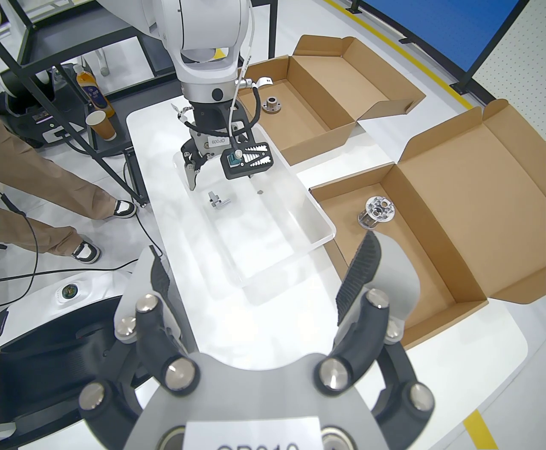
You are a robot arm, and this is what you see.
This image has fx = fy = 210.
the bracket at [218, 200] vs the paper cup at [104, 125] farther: The paper cup
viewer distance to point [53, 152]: 1.268 meters
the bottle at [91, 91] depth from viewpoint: 0.754 meters
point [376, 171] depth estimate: 0.449 meters
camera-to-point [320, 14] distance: 2.010 meters
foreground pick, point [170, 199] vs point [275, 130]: Point [170, 199]
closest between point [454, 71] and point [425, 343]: Point [425, 343]
